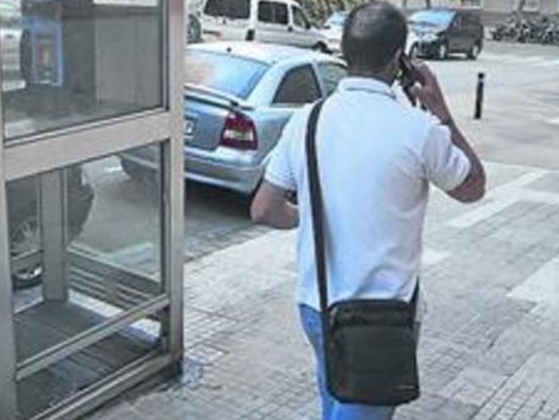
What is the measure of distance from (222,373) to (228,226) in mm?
2775

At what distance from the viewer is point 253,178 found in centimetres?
717

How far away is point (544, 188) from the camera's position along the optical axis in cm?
908

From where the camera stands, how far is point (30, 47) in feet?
12.3

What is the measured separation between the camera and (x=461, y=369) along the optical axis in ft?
15.4

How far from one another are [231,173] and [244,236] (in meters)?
0.63

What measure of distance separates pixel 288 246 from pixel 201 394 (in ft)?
8.15

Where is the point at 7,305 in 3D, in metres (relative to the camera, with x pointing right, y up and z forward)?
(-1.06, -0.38, 3.27)

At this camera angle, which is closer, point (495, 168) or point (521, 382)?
point (521, 382)

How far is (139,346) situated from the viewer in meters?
4.28

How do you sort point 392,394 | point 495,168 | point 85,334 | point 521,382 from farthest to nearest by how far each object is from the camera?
point 495,168 → point 521,382 → point 85,334 → point 392,394

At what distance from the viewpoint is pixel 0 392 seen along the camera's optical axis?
3.31m

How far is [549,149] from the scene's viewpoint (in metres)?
11.8

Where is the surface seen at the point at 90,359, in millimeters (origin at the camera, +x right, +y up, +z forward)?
(-923, -730, 4136)

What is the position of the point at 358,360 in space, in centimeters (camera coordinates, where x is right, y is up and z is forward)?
(21, -42, 251)

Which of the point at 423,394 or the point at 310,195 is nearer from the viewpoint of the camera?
the point at 310,195

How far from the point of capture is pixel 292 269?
605 centimetres

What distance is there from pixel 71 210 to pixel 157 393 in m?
1.12

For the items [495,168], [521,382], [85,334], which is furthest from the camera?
[495,168]

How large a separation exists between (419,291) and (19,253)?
2480 mm

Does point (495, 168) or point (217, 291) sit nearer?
point (217, 291)

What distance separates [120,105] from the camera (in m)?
3.97

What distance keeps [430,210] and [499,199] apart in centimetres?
94
